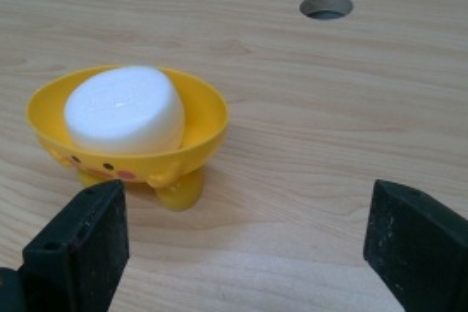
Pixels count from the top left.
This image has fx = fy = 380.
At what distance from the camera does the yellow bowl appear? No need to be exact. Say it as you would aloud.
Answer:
One hundred ninety-four millimetres.
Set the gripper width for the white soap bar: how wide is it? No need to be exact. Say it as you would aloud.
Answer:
Sixty-three millimetres.
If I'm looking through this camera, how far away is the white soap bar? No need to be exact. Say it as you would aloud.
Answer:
Two hundred millimetres.
